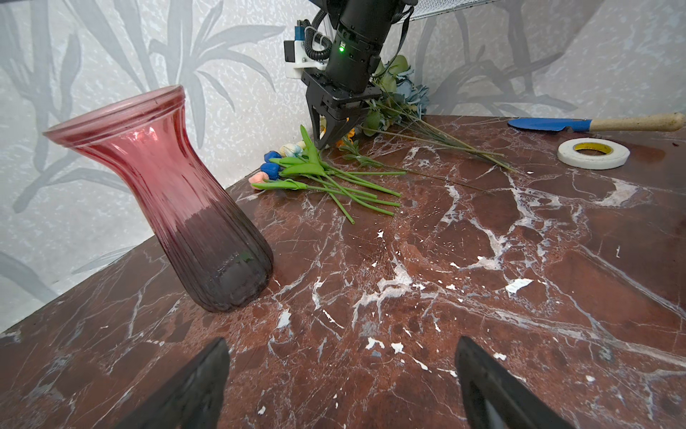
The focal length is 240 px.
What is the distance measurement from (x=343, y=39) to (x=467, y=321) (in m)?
0.305

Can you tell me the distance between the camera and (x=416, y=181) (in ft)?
1.347

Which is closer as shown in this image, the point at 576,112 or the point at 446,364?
the point at 446,364

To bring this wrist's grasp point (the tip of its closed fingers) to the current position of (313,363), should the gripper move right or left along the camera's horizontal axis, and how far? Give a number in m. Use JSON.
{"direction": "left", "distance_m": 0.025}

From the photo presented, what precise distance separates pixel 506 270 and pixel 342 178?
302 mm

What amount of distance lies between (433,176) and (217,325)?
374mm

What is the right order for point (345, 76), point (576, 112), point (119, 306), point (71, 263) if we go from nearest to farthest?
point (345, 76), point (119, 306), point (71, 263), point (576, 112)

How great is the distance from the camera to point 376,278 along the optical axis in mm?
282

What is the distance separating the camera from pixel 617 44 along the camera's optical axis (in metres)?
0.406

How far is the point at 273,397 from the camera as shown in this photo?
0.212 m

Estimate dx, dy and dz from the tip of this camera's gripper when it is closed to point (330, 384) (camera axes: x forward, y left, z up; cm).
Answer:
(11.6, 0.9, -8.9)

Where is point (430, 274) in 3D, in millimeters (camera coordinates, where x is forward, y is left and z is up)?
(270, -100, -64)

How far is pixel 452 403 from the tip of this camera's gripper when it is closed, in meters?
0.148

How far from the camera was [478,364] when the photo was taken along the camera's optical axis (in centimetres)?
7.8

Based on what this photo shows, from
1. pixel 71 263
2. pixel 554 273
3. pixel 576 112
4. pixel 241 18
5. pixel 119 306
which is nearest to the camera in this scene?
pixel 554 273

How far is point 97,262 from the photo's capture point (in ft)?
1.482

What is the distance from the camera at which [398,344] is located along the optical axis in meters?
0.222

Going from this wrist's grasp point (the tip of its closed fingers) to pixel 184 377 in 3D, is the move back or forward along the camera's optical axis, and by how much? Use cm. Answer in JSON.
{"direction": "back", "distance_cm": 2.2}

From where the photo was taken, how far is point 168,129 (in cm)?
19.8

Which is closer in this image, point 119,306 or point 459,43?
point 119,306

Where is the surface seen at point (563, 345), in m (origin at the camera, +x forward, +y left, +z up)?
(0.194, -0.179, -0.100)

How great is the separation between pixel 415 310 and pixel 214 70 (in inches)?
23.29

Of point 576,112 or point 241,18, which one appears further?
point 241,18

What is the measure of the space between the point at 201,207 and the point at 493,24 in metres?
0.630

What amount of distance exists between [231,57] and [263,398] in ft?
2.004

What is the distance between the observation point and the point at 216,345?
0.284 feet

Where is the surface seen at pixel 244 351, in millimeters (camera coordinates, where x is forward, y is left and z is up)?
(252, 102, -135)
